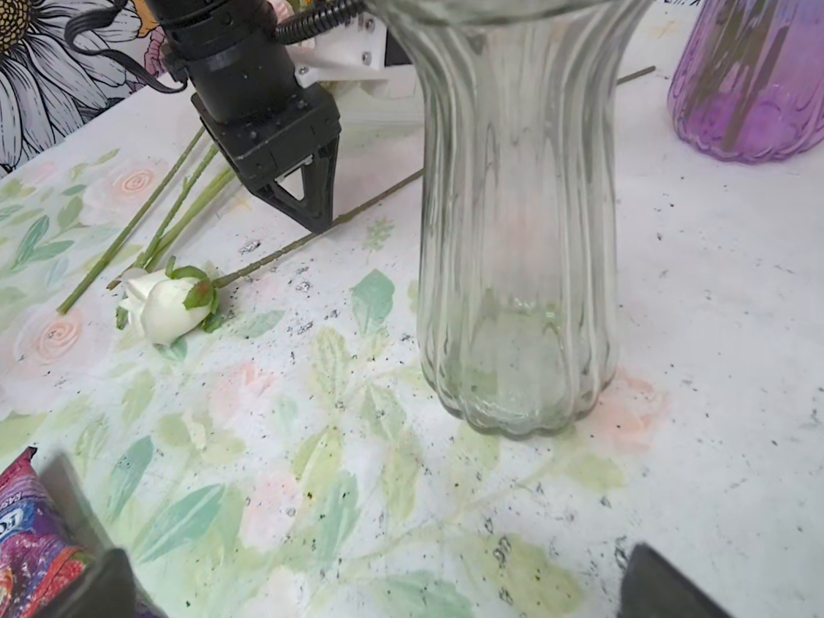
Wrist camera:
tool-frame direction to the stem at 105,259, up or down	Down.
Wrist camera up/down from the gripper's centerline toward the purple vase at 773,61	Up.
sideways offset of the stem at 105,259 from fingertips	23.1 centimeters left.
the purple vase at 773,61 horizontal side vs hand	Right.
